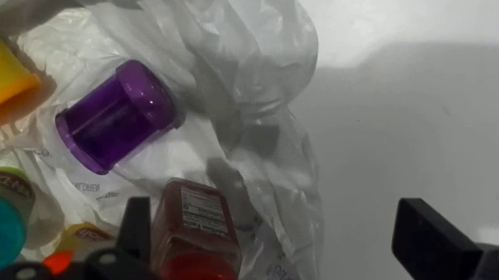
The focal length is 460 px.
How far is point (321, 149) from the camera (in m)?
0.308
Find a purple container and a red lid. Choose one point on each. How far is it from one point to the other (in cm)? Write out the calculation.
Purple container: at (126, 112), depth ≈ 25.3 cm
Red lid: at (201, 270), depth ≈ 21.5 cm
Offset in the image plane ≈ 8.7 cm
Depth offset = 25.3 − 21.5 = 3.8 cm
Distance = √(offset in the image plane² + depth offset²) = √(8.7² + 3.8²) = 9.5 cm
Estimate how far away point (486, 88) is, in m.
0.296
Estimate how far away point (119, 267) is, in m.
0.112
